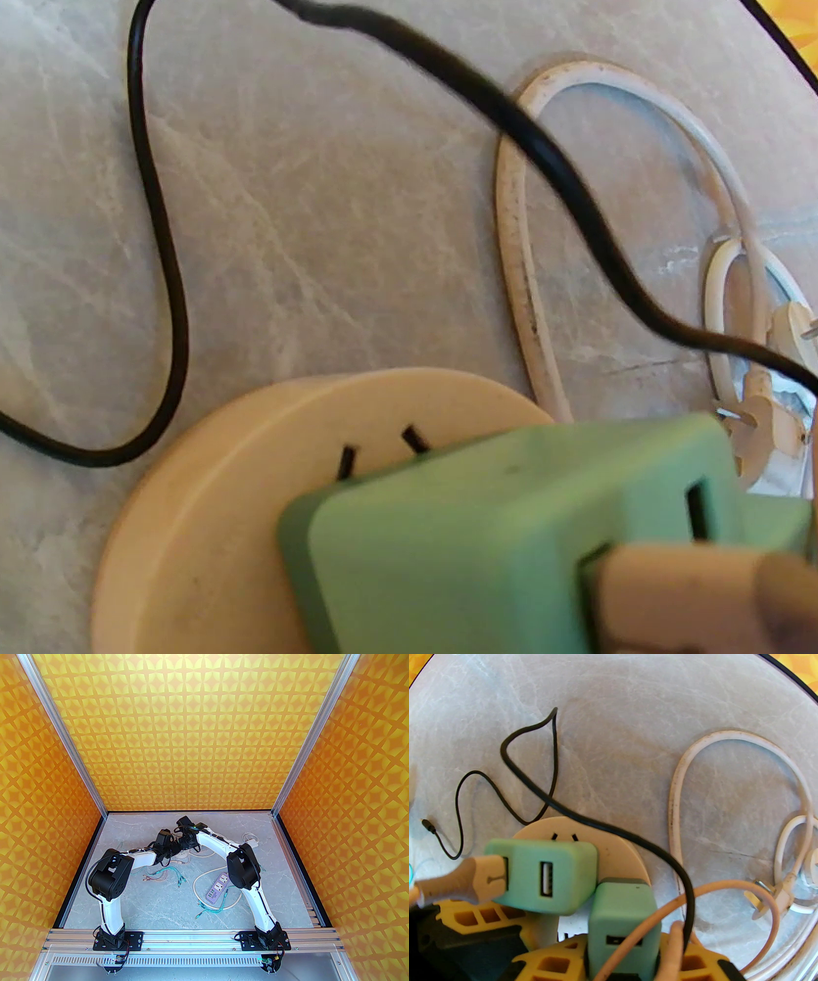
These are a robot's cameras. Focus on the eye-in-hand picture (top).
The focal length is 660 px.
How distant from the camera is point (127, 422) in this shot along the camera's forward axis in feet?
0.33

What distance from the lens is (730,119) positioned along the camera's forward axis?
0.26m

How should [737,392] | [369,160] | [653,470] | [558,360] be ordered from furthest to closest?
[737,392] > [558,360] > [369,160] > [653,470]

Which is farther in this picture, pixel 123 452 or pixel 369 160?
pixel 369 160

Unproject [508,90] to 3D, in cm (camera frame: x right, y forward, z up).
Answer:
(2.7, 16.8, 6.4)

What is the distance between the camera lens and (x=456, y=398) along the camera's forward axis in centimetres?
10.3

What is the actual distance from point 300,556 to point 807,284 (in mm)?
313

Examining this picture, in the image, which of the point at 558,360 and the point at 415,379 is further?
the point at 558,360

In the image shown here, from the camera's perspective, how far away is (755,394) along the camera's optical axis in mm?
199

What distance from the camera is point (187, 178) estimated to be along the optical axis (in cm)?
11.3

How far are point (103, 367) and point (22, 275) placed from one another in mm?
21

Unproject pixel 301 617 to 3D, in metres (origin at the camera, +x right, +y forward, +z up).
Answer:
(-0.015, 0.084, -0.040)

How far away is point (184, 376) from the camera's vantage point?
0.351ft

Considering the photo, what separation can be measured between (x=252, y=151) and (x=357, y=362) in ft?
0.15

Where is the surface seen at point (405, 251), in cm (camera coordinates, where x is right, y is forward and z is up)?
(-0.1, 14.0, 1.6)

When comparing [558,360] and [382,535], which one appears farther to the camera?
[558,360]

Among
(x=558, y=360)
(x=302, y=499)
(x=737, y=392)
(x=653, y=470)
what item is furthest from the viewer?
(x=737, y=392)

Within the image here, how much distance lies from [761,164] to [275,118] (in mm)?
250

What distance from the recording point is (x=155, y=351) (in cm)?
10.6

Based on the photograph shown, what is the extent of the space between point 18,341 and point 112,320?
17 mm

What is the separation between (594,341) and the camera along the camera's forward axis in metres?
0.17

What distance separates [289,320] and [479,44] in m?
0.10

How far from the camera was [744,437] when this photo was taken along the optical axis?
190 millimetres
